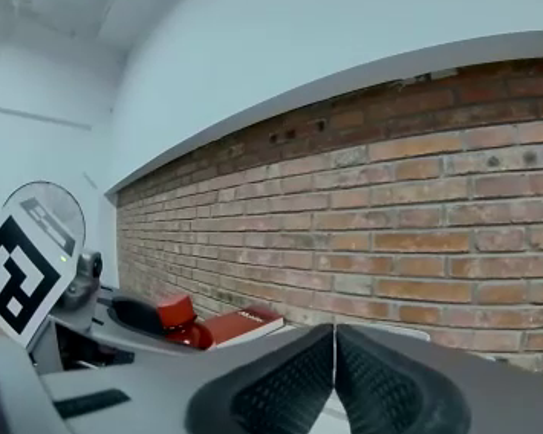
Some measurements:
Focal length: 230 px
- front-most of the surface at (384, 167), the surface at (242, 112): The surface at (384, 167).
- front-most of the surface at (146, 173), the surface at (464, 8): The surface at (464, 8).
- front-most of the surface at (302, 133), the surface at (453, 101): The surface at (453, 101).
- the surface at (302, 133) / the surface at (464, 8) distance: 20.8 inches.
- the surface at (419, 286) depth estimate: 17.4 inches.
